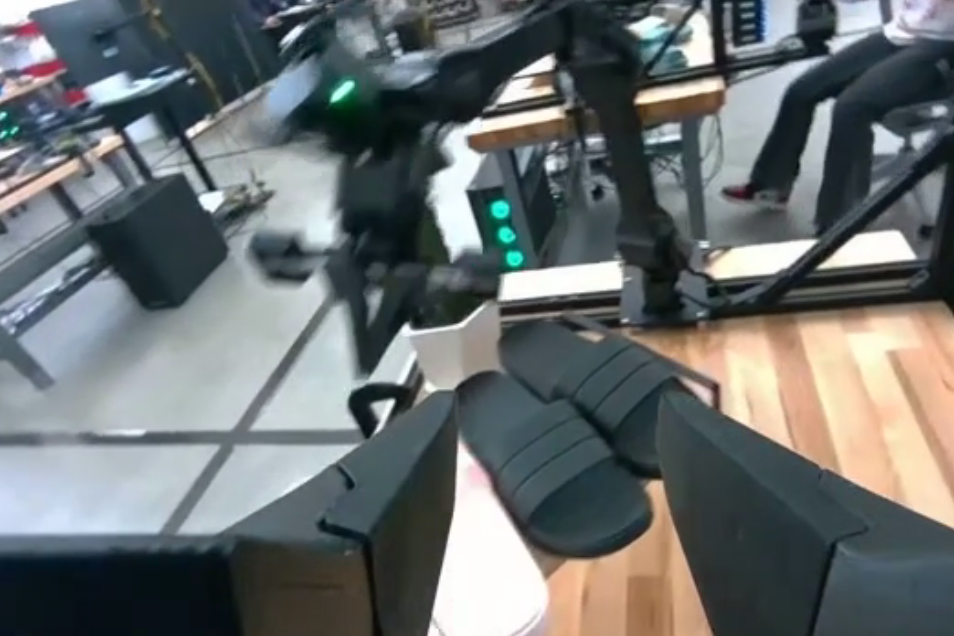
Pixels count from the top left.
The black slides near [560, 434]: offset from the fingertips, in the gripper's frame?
1.0in to the right, then 7.9in down, then 13.0in forward
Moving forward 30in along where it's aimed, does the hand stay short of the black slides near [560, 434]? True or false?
False
